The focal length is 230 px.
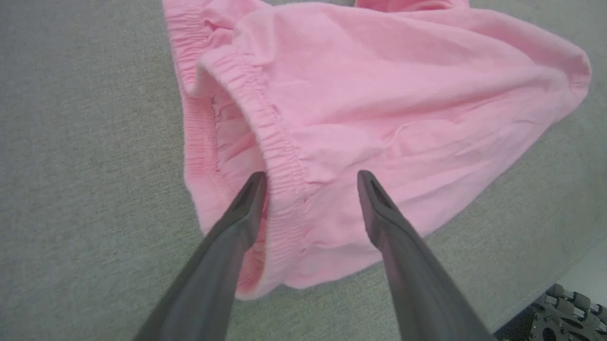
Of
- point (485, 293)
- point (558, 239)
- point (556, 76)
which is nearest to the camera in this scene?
point (485, 293)

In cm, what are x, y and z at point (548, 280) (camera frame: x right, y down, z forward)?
(18.5, 8.9, 16.3)

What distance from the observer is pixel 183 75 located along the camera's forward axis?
140mm

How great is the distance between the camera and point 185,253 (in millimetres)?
128

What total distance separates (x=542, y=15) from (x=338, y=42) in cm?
38.7

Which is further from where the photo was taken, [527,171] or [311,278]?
[527,171]

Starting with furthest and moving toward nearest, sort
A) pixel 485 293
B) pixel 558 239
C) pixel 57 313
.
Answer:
pixel 558 239 → pixel 485 293 → pixel 57 313

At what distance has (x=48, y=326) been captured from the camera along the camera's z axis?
10.8cm

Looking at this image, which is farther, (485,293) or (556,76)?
(556,76)

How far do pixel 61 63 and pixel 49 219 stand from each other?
4.51 inches

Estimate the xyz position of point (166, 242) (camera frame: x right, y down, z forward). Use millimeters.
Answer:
(-74, 45, 128)

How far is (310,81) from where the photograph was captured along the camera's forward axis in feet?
0.500

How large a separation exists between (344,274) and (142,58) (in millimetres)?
206

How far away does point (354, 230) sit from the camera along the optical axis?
0.456ft

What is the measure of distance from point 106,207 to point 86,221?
12 mm

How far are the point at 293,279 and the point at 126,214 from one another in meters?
0.102

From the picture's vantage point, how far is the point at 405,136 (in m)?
0.163

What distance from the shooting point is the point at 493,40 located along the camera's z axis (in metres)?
0.188

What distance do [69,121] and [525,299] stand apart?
331 millimetres

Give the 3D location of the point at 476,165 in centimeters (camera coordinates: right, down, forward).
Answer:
(13.0, 0.2, 17.1)

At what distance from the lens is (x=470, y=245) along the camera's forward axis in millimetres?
158

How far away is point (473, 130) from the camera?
0.168 metres

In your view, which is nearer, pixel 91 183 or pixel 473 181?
pixel 91 183
